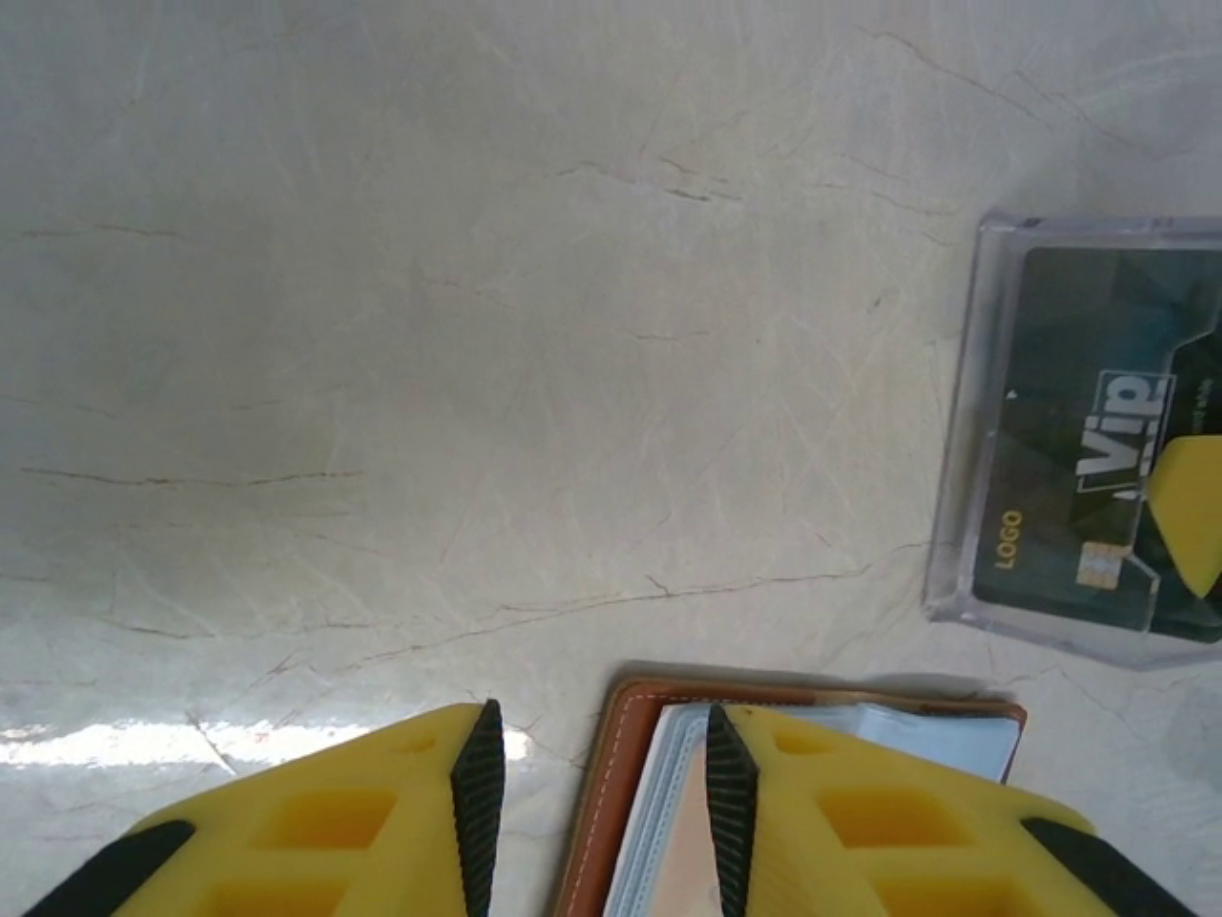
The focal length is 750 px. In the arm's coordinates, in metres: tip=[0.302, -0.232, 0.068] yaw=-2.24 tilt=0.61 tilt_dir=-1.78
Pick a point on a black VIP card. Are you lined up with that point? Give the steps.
Black VIP card: pixel (1114, 371)
Where the gripper would land if it went straight down: (455, 611)
Gap right in the picture: about 0.150 m
Gap up in the picture: about 0.038 m
Picture right, in the arm's axes = (cos(yaw), sin(yaw)) = (cos(-2.24), sin(-2.24)) = (-0.620, -0.784)
Picture up, in the arm's axes = (-sin(yaw), cos(yaw)) = (0.784, -0.620)
Move = gap right * picture right + gap up * picture up = 0.150 * (-0.620, -0.784) + 0.038 * (0.784, -0.620) = (-0.063, -0.141) m
Target = tip + move = (0.302, -0.232) + (-0.063, -0.141) = (0.239, -0.373) m
Distance to move = sqrt((-0.063)^2 + (-0.141)^2) = 0.154 m
Lined up (within 0.02 m)? 0.154 >= 0.02, so no
